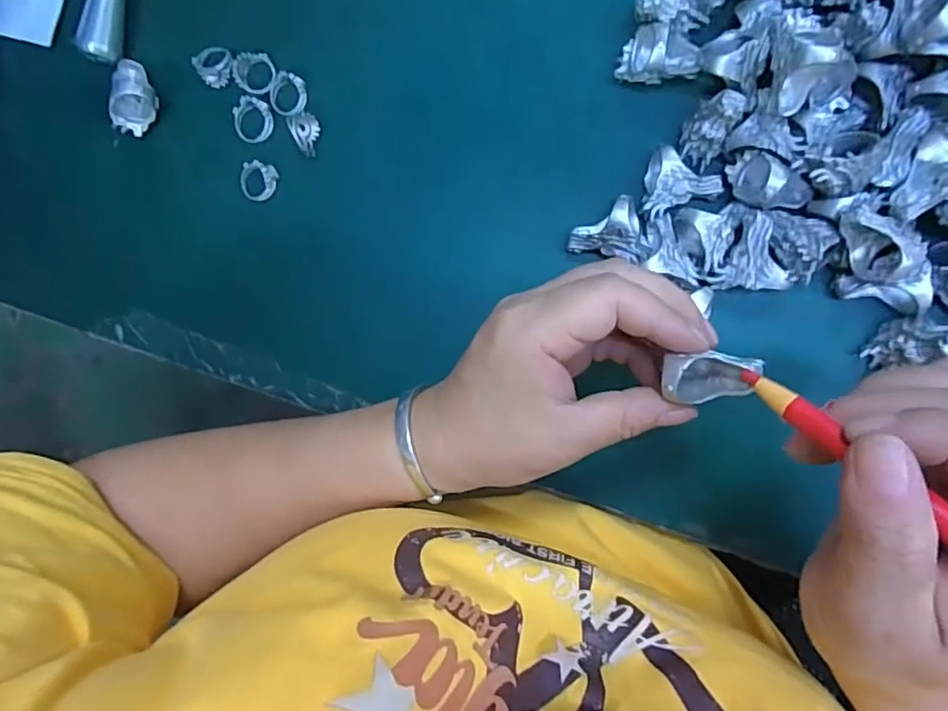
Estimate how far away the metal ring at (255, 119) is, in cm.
32.1
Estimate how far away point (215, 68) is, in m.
0.32
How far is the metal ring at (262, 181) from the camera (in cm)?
32.4
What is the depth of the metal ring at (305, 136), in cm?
31.7
